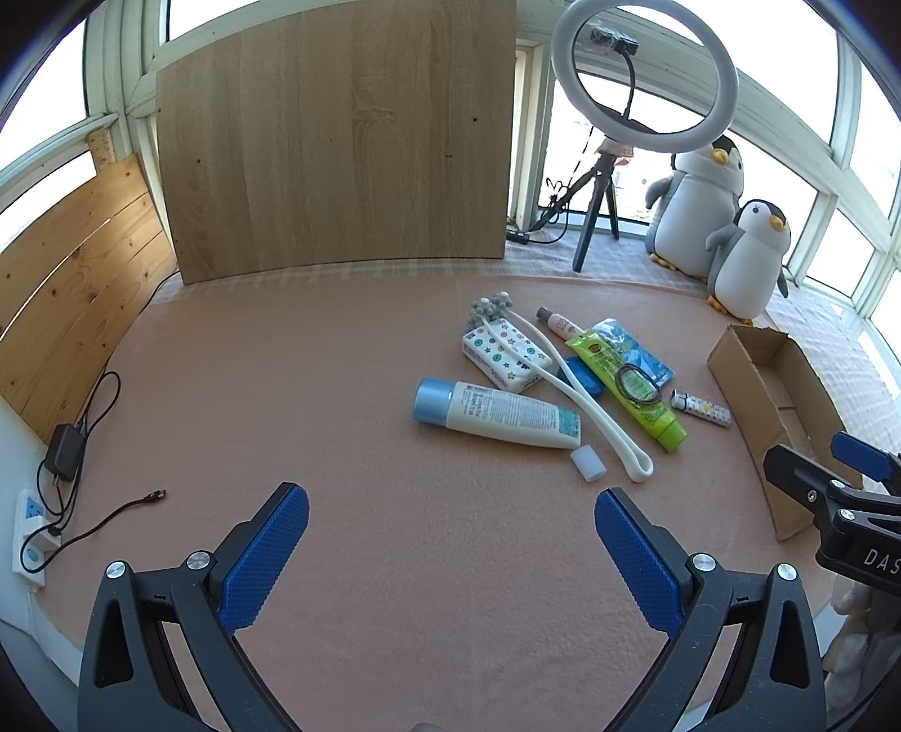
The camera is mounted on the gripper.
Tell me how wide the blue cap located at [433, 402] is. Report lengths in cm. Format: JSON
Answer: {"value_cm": 2.9}
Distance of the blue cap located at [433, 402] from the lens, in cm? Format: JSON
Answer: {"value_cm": 28.2}
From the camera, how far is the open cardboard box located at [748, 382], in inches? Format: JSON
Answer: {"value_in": 11.0}
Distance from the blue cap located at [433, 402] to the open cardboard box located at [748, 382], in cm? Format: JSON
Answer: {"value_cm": 34.4}
